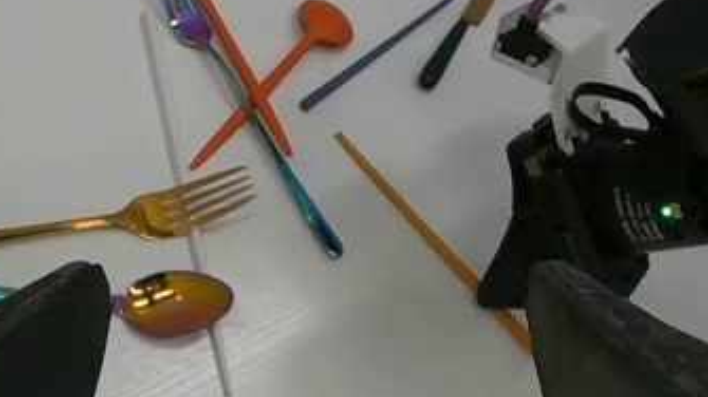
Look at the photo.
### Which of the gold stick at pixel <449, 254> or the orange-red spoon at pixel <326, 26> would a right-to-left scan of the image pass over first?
the gold stick

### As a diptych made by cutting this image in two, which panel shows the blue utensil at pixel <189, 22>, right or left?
left

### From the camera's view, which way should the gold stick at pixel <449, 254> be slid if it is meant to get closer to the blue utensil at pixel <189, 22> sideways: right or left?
left

